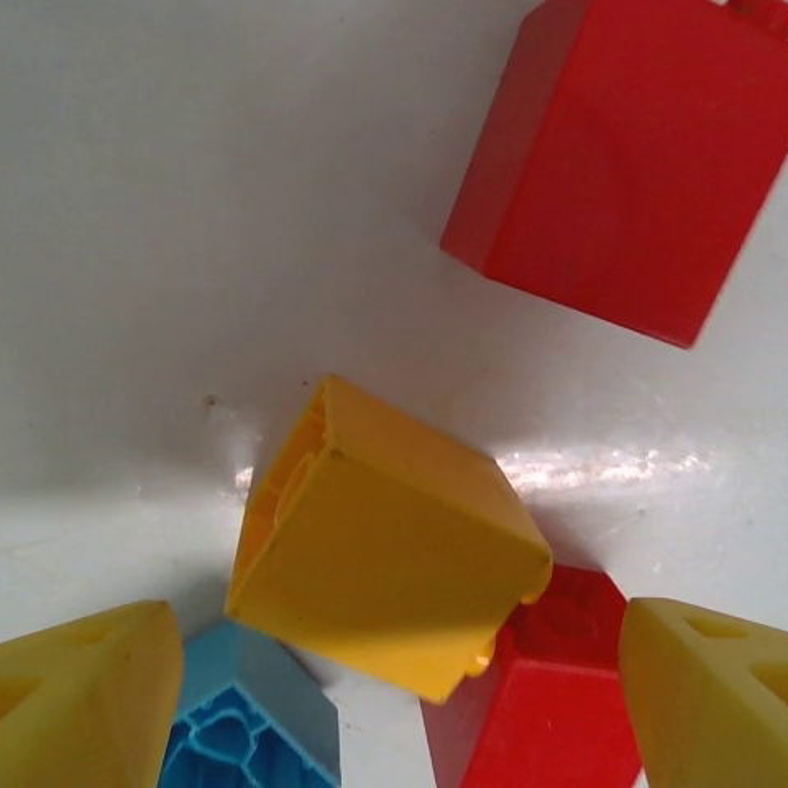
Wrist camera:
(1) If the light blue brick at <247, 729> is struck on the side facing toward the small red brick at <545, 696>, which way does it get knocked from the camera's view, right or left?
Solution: left
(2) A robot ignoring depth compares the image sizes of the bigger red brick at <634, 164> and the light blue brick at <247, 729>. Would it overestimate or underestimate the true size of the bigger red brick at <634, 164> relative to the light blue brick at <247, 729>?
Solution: overestimate
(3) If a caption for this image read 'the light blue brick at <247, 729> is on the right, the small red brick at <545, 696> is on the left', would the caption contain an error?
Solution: yes
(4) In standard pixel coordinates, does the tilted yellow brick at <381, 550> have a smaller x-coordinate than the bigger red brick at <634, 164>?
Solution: yes
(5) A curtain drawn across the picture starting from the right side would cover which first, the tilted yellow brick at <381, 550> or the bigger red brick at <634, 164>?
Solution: the bigger red brick
